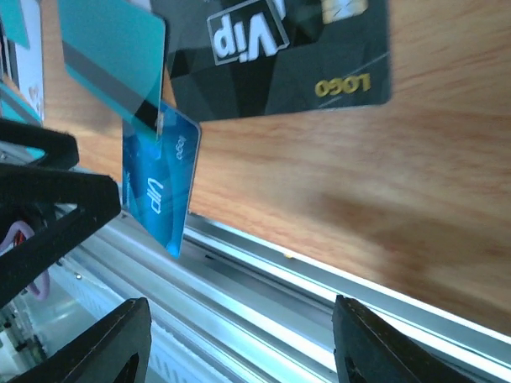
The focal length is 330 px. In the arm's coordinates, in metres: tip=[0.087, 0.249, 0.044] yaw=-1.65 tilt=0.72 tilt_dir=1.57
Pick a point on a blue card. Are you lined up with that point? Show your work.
Blue card: at (159, 167)
Going straight down, the gripper lands at: (310, 254)
Offset right in the image ≈ -0.085 m
Offset up in the image ≈ 0.010 m
Image right, in the arm's axes = (cos(yaw), sin(yaw)) = (cos(-1.65), sin(-1.65)) = (-0.079, -0.997)
Image up, in the arm's axes = (-sin(yaw), cos(yaw)) = (0.997, -0.079)
Move = offset right * image right + offset up * image up = -0.085 * (-0.079, -0.997) + 0.010 * (0.997, -0.079) = (0.017, 0.084) m
Goal = tip + move = (0.087, 0.249) + (0.017, 0.084) = (0.104, 0.333) m
Length of the move = sqrt(0.017^2 + 0.084^2) = 0.086 m
Lined up (within 0.02 m)? 0.086 >= 0.02, so no
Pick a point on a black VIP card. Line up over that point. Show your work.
Black VIP card: at (250, 58)
Going straight down, the gripper lands at: (310, 254)
Offset right in the image ≈ -0.028 m
Offset up in the image ≈ 0.064 m
Image right, in the arm's axes = (cos(yaw), sin(yaw)) = (cos(-1.65), sin(-1.65)) = (-0.079, -0.997)
Image up, in the arm's axes = (-sin(yaw), cos(yaw)) = (0.997, -0.079)
Move = offset right * image right + offset up * image up = -0.028 * (-0.079, -0.997) + 0.064 * (0.997, -0.079) = (0.066, 0.023) m
Goal = tip + move = (0.087, 0.249) + (0.066, 0.023) = (0.153, 0.272) m
Length of the move = sqrt(0.066^2 + 0.023^2) = 0.070 m
Already lined up (within 0.02 m)? 0.070 >= 0.02, so no
